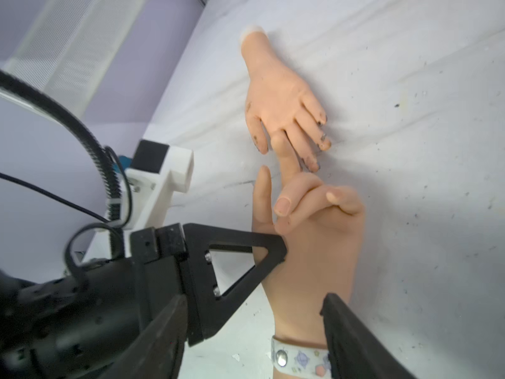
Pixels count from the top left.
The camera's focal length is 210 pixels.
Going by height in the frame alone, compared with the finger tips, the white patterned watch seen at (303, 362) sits lower.
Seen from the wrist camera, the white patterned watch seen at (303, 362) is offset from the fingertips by 3 centimeters right.
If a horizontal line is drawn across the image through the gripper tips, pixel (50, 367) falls below it.
